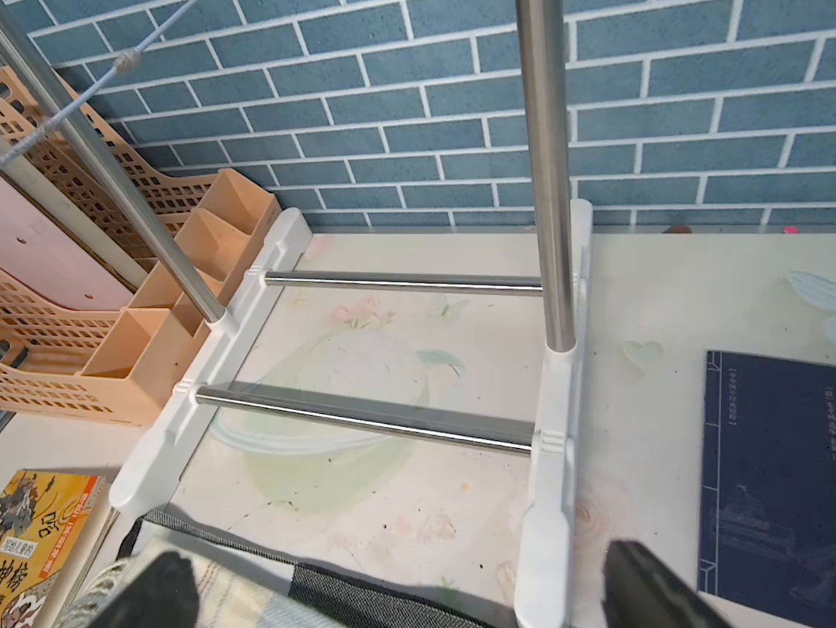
Q1. How far does the hand need to go straight ahead to be even with the blue book (metres)?
A1. 0.154 metres

Q2. My fingers vs the blue book: how far apart, left to right (metres)?
A2. 0.286 metres to the right

